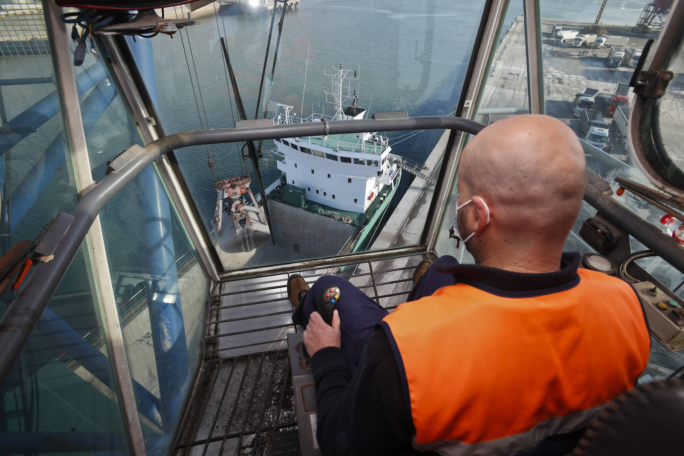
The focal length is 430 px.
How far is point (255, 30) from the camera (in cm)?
127.4
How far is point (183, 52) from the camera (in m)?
1.265
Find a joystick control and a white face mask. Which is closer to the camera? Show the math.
Joystick control: at (324, 310), depth ~ 106.0 cm
White face mask: at (456, 221), depth ~ 70.7 cm
Depths: 70.7 < 106.0
Answer: white face mask
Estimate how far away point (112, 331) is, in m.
0.944
